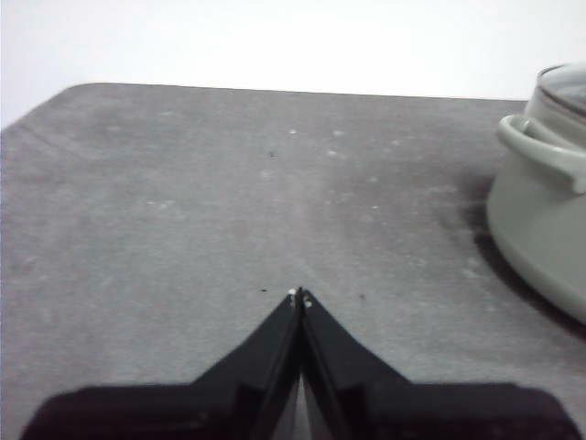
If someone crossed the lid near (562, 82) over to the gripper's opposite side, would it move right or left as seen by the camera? left
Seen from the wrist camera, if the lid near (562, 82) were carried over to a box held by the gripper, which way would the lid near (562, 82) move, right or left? left
